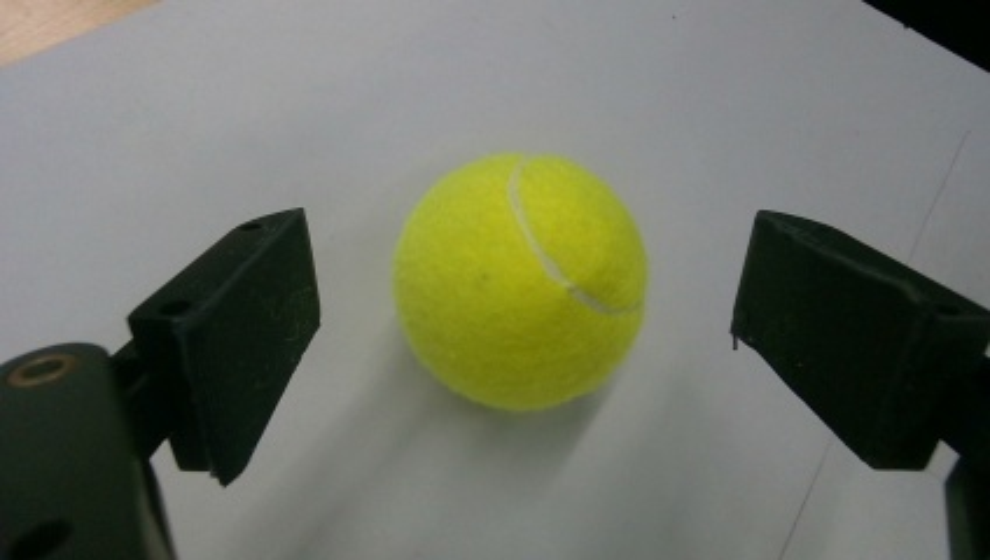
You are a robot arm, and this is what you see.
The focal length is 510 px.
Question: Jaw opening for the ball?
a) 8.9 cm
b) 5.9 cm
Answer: b

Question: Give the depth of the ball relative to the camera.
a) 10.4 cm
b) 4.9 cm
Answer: a

